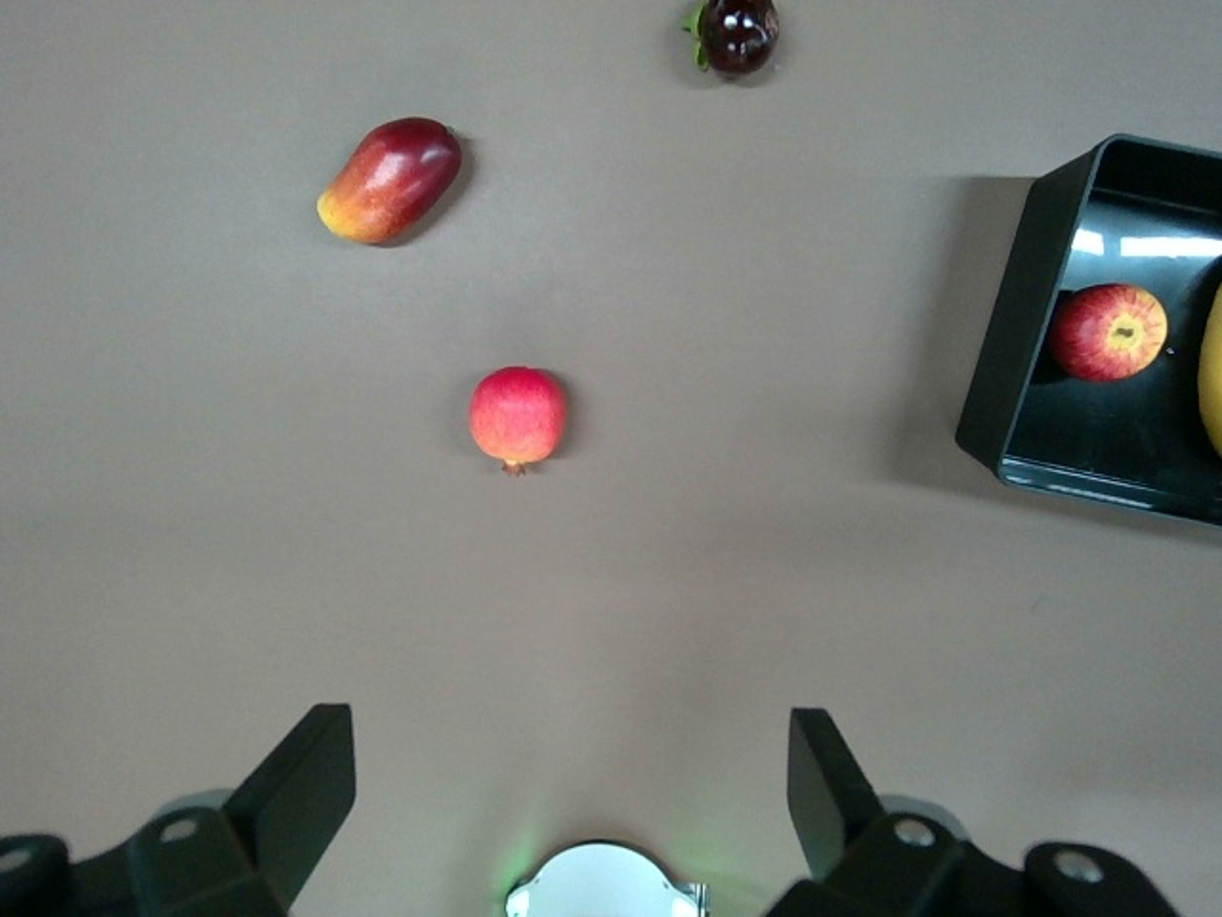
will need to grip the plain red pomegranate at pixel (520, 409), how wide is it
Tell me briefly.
It measures about 0.080 m.
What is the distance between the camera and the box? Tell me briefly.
0.585 m or so.
